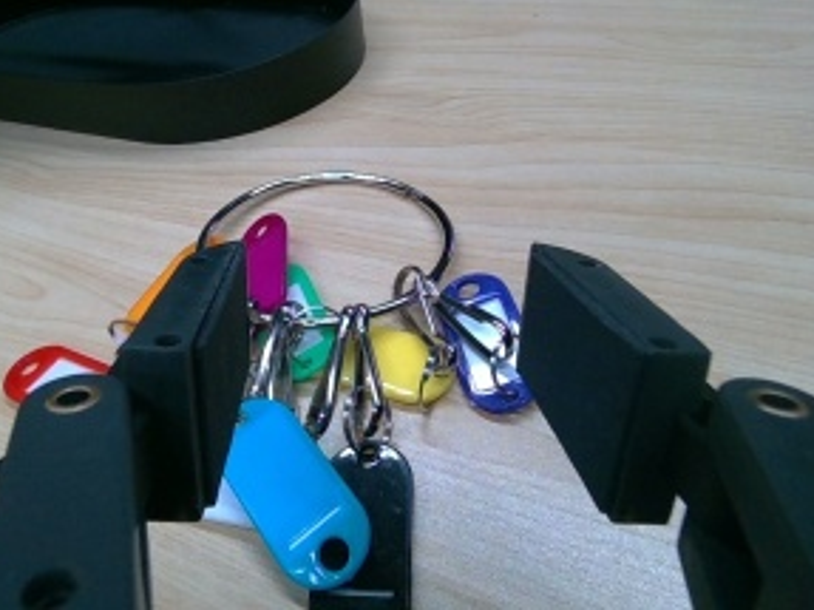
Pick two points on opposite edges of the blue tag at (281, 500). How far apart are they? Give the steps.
Actual size ~ 2.0 cm
Endpoints: (253, 520), (331, 468)
Size in the image = sqrt((331 - 253)**2 + (520 - 468)**2) = 94 px
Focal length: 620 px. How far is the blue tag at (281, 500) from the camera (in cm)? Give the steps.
Depth = focal length * actual size / size in the image = 620 * 2.0 / 94 = 13.2 cm
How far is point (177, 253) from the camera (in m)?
0.225
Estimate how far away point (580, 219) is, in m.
0.207
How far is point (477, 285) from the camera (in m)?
0.186
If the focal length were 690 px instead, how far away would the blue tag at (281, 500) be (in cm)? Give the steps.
Depth = focal length * actual size / size in the image = 690 * 2.0 / 94 = 14.7 cm
